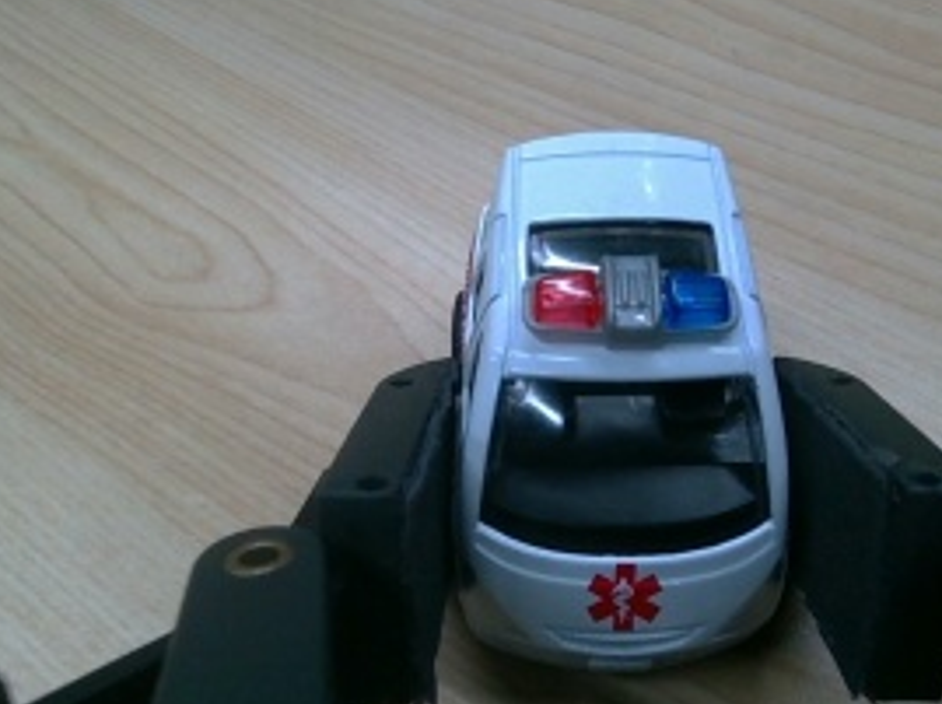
* **the small white toy car at x=621, y=495 depth (from camera):** 8 cm
* **width of the small white toy car at x=621, y=495:** 3 cm
* **the small white toy car at x=621, y=495 span:** 6 cm
